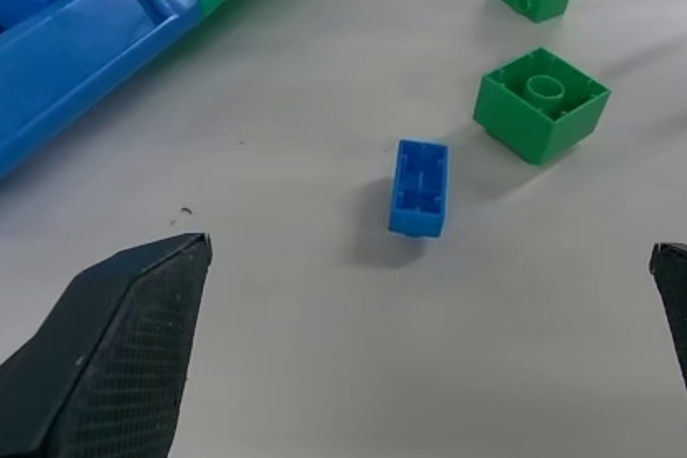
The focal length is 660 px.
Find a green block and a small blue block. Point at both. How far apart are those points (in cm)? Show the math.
Green block: at (539, 104), depth ≈ 21.5 cm
Small blue block: at (421, 179), depth ≈ 19.6 cm
Offset in the image plane ≈ 4.7 cm
Depth offset = 21.5 - 19.6 = 1.9 cm
Total distance = sqrt(offset in the image plane^2 + depth offset^2) = sqrt(4.7^2 + 1.9^2) = 5.1 cm
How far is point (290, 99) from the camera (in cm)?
23.2
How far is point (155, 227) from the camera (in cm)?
18.8
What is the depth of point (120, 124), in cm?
21.6
